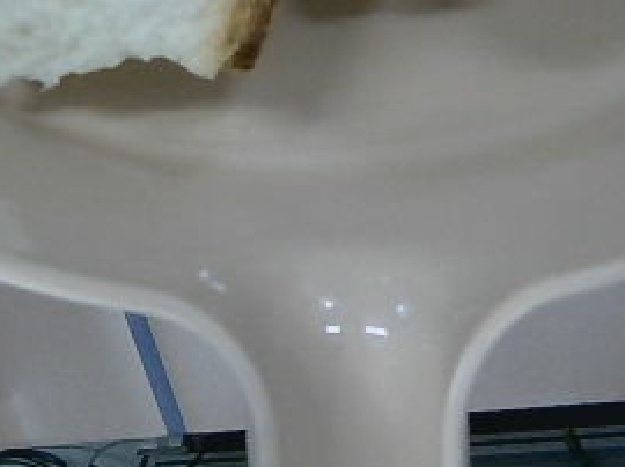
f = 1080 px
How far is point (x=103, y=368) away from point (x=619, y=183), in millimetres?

Just about 364 millimetres.

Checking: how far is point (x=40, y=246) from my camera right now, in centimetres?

Roughly 17.3 centimetres from the viewpoint.

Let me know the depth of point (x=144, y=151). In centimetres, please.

I'd say 21.0 centimetres.

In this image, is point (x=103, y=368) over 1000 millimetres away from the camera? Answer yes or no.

no

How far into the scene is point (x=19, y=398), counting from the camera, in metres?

I'd say 0.530 metres.

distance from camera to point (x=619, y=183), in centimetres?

Point (x=619, y=183) sits about 18.9 centimetres away.

